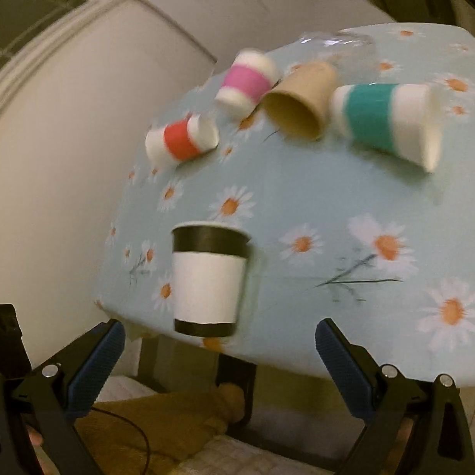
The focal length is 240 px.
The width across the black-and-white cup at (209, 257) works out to 2 inches.
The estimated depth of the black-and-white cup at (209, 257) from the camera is 7 inches.
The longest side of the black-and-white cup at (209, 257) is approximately 4 inches.
